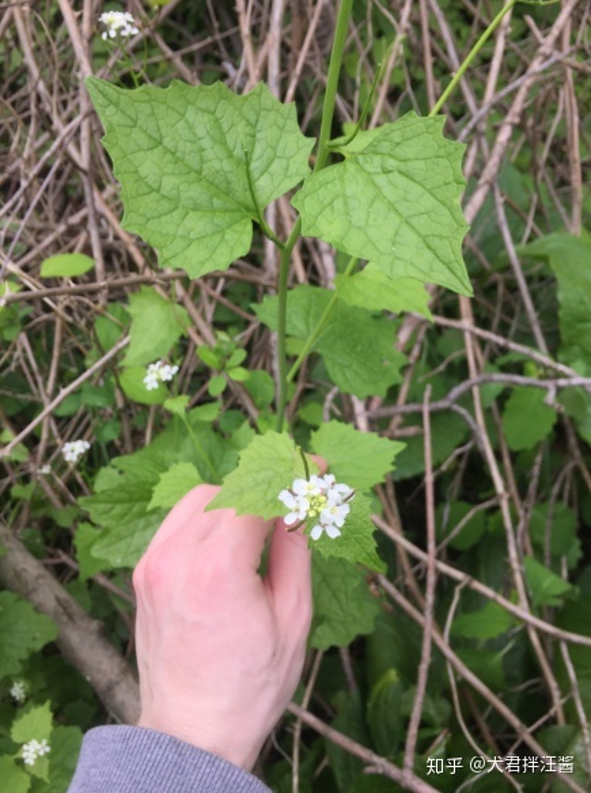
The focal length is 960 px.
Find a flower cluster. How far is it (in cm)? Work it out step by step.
Pixel: (318, 504)
Endpoints: (279, 497), (349, 509)
Apparent span = √((349 - 279)² + (509 - 497)²) = 71 px
Physical span ≈ 3.2 cm
Distance from the camera = focal length · physical span / apparent span = 960 · 3.2 / 71 = 43.3 cm
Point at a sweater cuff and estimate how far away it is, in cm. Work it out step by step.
Pixel: (154, 765)
Endpoints: (80, 757), (268, 788)
Apparent span = √((268 - 80)² + (788 - 757)²) = 191 px
Physical span ≈ 8.8 cm
Distance from the camera = focal length · physical span / apparent span = 960 · 8.8 / 191 = 44.2 cm
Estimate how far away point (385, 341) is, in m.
0.583
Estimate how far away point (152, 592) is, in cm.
47.6
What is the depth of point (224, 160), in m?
0.438
